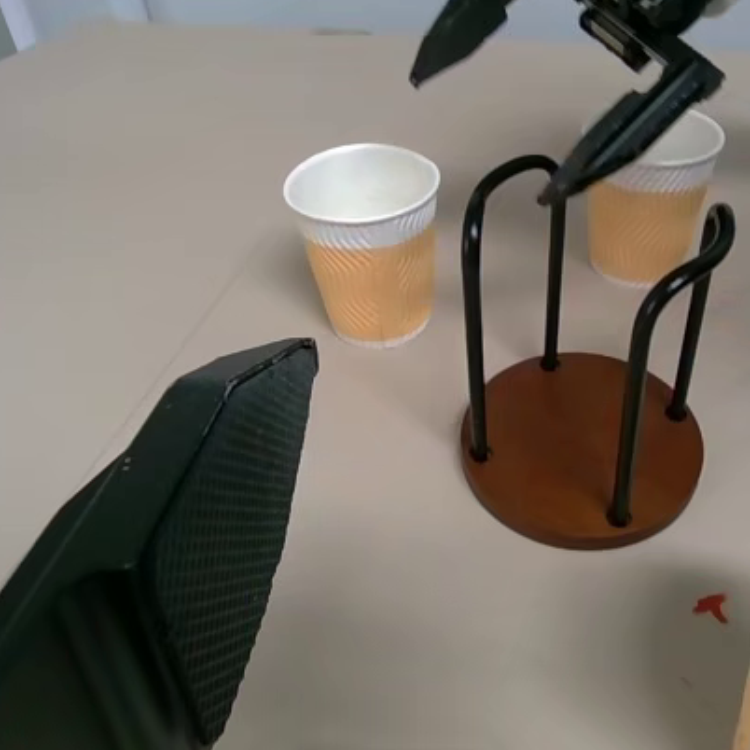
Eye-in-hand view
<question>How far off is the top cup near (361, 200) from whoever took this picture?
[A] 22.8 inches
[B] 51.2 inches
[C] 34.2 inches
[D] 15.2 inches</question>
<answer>D</answer>
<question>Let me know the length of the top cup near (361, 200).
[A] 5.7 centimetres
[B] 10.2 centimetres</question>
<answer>B</answer>
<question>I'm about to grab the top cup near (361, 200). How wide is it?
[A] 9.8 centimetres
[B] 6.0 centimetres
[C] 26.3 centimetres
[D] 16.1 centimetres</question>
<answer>B</answer>
